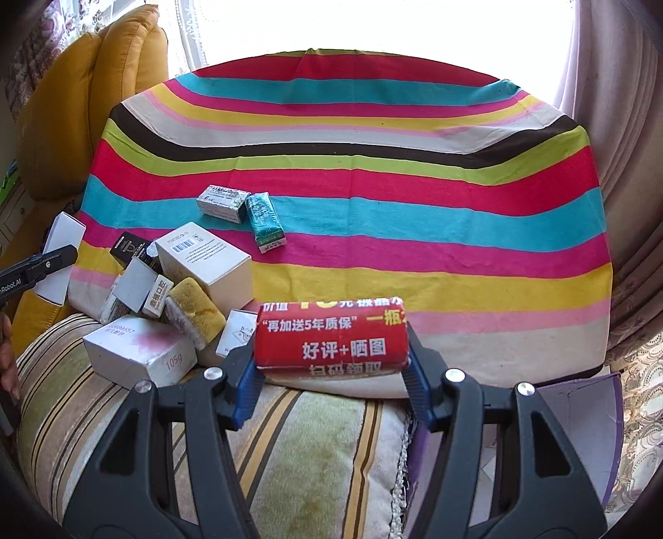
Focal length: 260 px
(1) Length of the straight line joining the white box at pixel [139, 353] and the yellow sponge at pixel [195, 307]?
Solution: around 5.7 cm
(2) depth from camera for the red box at pixel [332, 334]
Solution: around 8.6 cm
(3) Can you tell how far the yellow sponge at pixel [195, 307] is from the camera?
Solution: around 16.5 cm
(4) From where the camera sits, does the white box at pixel [139, 353] lie nearer than the small white-and-green box at pixel [224, 203]? (Y/N)
Solution: Y
(5) Give me the range from the camera to the cream box at pixel [205, 259].
Solution: around 19.8 cm
(6) Need depth of the striped cushion at pixel [311, 448] from the camera.
Solution: around 12.5 cm
(7) Depth of the black carton at pixel [131, 249] from the viewer?
Solution: around 23.3 cm
